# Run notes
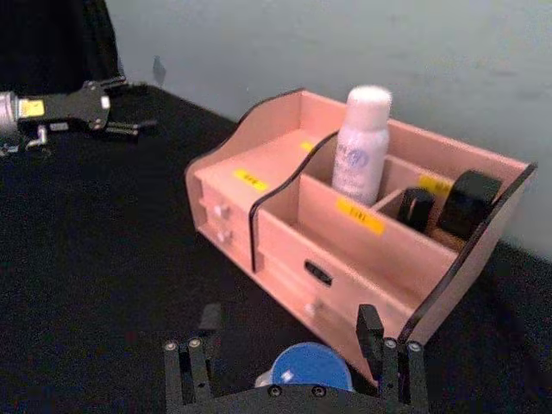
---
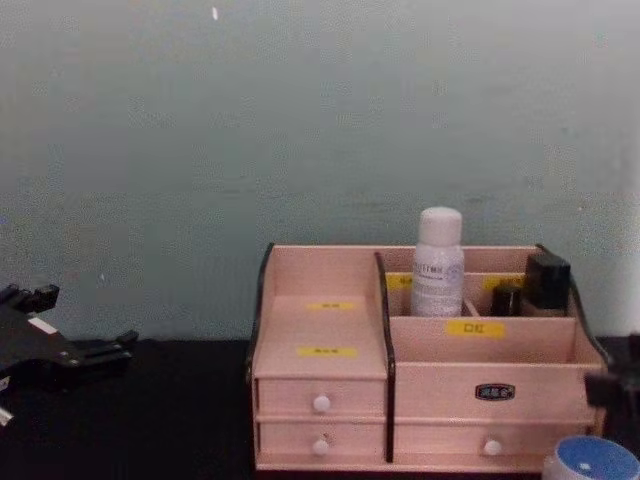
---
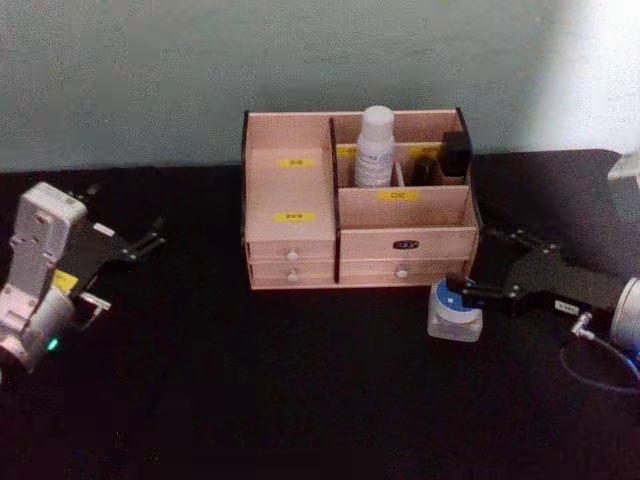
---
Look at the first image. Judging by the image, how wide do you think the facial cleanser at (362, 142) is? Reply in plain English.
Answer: Somewhere near 43 mm.
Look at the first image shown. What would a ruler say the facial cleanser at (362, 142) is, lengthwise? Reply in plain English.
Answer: My estimate is 99 mm.
